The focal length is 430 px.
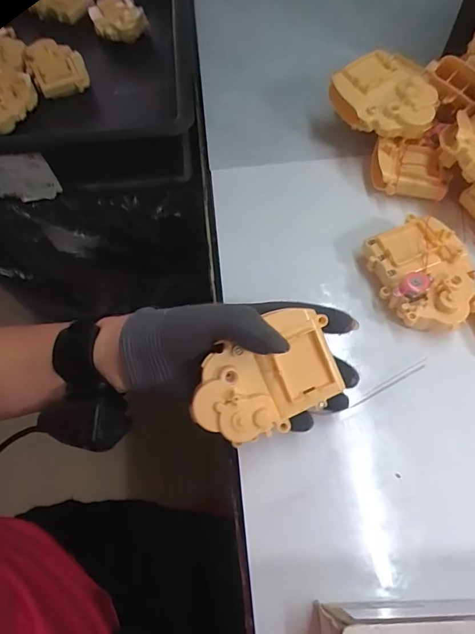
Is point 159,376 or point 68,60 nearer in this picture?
point 159,376

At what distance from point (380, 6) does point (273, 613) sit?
1048 mm

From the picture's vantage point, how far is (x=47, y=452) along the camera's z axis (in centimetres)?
55.1

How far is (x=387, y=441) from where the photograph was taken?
0.319 metres

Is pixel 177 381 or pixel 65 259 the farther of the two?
pixel 65 259

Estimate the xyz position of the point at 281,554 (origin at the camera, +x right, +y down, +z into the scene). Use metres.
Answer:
(0.029, 0.157, 0.286)

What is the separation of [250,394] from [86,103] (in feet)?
1.676

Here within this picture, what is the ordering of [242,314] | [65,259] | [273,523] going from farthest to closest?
[65,259]
[273,523]
[242,314]

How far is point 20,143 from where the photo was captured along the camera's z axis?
17.41 inches

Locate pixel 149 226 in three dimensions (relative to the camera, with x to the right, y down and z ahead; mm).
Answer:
(-109, -112, 540)

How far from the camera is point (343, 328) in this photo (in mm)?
309

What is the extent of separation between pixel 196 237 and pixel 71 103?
0.255m

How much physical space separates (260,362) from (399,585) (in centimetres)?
16.8

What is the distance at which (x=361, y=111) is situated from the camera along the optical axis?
0.386m

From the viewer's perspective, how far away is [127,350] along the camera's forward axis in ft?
0.997

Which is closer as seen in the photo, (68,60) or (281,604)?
(281,604)

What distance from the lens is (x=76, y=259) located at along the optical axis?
0.613 meters

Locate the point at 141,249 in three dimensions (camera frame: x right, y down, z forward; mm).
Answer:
(-128, -90, 583)

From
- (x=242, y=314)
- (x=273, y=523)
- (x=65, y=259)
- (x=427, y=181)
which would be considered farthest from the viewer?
(x=65, y=259)

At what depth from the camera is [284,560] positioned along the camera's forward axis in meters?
0.285

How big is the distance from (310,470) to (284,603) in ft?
0.271

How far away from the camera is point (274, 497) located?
29.8 centimetres

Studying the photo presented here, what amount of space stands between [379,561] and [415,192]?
30.3 centimetres
